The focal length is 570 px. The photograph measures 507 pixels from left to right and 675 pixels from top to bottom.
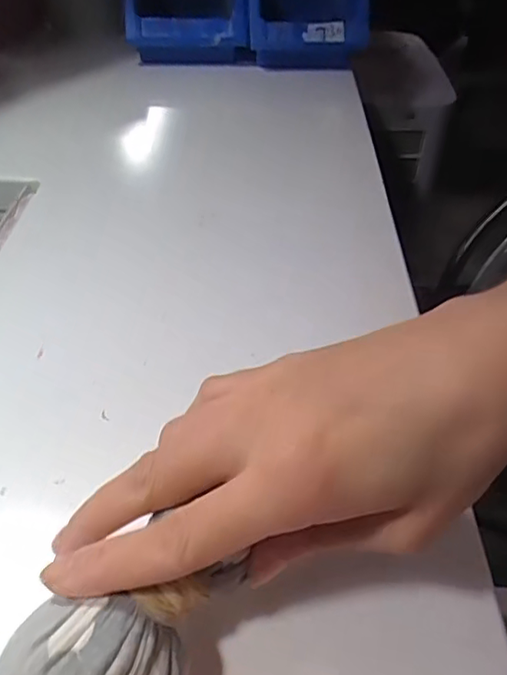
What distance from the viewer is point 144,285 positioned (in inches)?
36.00

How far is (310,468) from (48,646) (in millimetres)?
87

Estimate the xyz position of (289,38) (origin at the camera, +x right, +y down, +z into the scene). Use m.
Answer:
(0.037, -0.302, 0.569)

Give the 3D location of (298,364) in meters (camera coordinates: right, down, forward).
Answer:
(0.014, 0.008, 0.176)

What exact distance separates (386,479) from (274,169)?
63.5 cm

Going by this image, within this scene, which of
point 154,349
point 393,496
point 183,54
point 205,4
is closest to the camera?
point 393,496

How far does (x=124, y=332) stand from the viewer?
96.5 centimetres

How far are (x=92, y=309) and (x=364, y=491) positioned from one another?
0.83 m

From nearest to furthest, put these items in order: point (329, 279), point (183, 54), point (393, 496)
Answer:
point (393, 496) → point (183, 54) → point (329, 279)

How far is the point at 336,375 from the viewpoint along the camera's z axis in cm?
16.4

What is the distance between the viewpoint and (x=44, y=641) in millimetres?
158

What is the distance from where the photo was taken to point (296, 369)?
17.4cm

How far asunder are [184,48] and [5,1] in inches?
8.16

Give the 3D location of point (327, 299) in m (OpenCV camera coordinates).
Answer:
(0.122, -0.062, 0.944)

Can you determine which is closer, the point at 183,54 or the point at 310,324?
the point at 183,54

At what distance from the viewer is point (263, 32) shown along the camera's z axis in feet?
1.84

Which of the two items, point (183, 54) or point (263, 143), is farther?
point (263, 143)

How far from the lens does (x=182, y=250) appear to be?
879mm

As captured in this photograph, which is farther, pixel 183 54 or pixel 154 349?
pixel 154 349

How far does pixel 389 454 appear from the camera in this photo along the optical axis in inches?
5.88

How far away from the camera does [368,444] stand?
0.491ft

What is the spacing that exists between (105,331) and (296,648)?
2.659ft

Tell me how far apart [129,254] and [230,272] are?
0.16 metres
